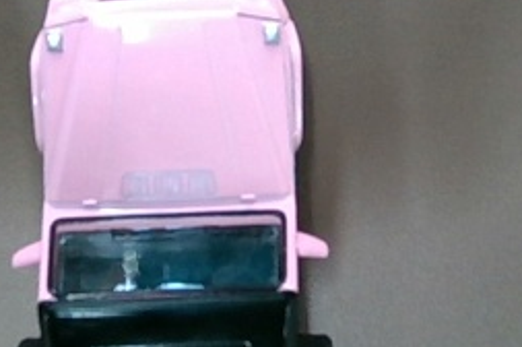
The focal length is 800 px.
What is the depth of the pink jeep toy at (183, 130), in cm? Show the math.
Real size ~ 4.8 cm
Endpoints: (37, 137), (301, 126)
Apparent size = sqrt((301 - 37)**2 + (137 - 126)**2) = 264 px
Distance = focal length * real size / apparent size = 800 * 4.8 / 264 = 14.5 cm
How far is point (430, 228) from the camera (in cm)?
17.6
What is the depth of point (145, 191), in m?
0.140
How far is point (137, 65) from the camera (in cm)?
14.1
